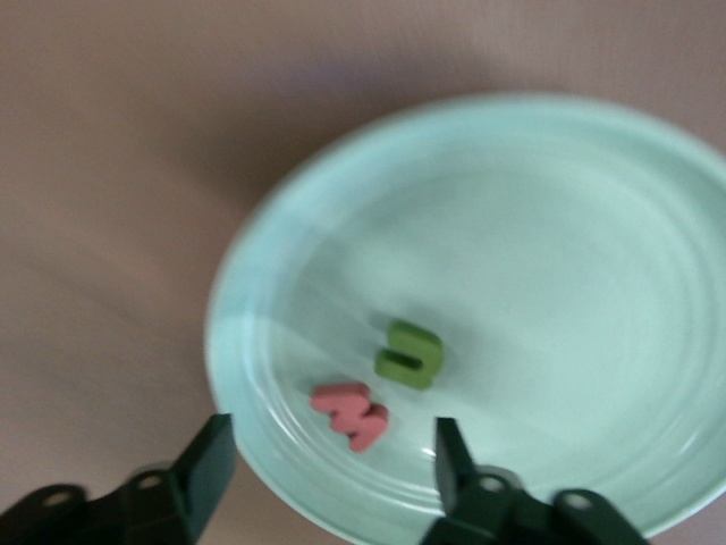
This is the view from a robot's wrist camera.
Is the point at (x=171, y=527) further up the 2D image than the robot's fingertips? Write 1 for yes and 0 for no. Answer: 0
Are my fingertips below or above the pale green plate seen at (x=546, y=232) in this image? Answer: below
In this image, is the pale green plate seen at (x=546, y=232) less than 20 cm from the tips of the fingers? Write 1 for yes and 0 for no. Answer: 1
